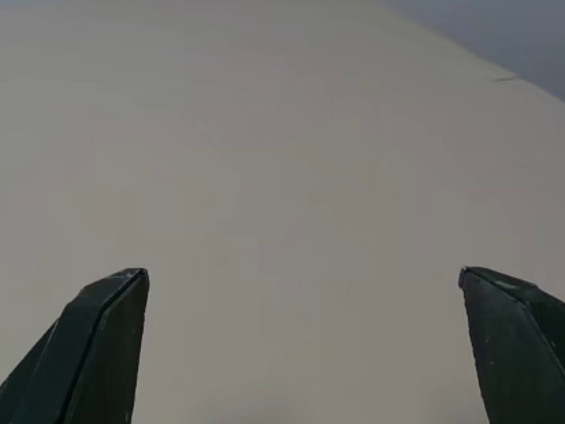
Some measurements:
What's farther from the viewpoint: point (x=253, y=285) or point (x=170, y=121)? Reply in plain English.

Comparing how far point (x=253, y=285) and point (x=170, y=121) are from the camera, the farther is point (x=170, y=121).

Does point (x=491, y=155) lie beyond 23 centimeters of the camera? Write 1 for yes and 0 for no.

1

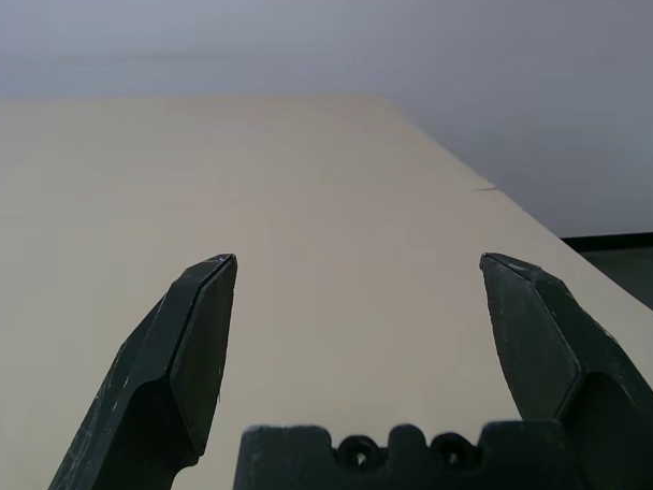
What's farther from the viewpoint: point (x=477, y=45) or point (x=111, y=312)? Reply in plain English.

Comparing how far point (x=477, y=45) and point (x=111, y=312) are from the camera, the farther is point (x=477, y=45).

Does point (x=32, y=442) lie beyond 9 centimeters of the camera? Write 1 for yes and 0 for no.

1

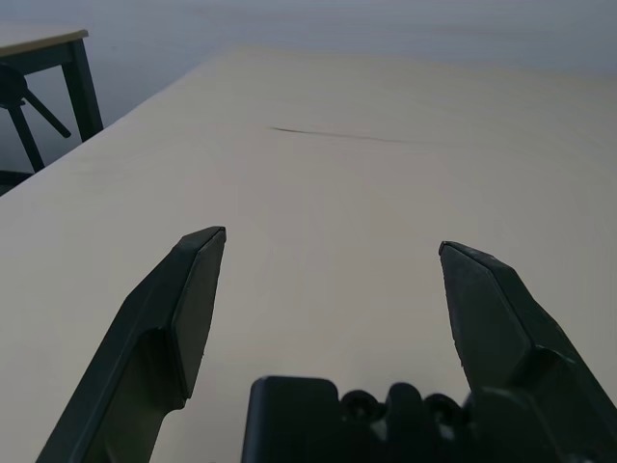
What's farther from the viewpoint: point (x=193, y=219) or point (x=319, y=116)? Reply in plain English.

Comparing how far point (x=193, y=219) and point (x=319, y=116) are from the camera, the farther is point (x=319, y=116).

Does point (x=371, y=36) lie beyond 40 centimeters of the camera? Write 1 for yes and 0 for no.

1

